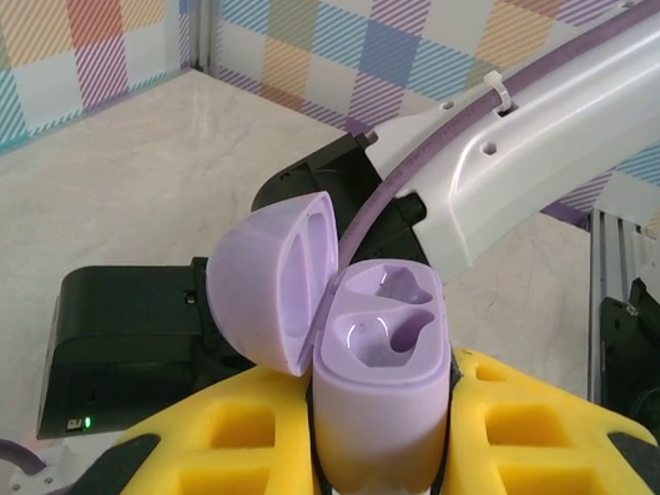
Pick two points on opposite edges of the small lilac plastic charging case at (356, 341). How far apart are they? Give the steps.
Physical size ≈ 4.6 cm
Edges: (261, 209), (441, 458)
Size in pixels = √((441 - 261)² + (458 - 209)²) = 307 px
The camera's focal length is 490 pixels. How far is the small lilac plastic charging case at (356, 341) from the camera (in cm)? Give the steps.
Depth = focal length × physical size / size in pixels = 490 × 4.6 / 307 = 7.3 cm
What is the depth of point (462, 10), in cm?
71.5
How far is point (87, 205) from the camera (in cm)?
54.0
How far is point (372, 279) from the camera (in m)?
0.089
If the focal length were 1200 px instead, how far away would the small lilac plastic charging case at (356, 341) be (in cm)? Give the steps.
Depth = focal length × physical size / size in pixels = 1200 × 4.6 / 307 = 18.0 cm
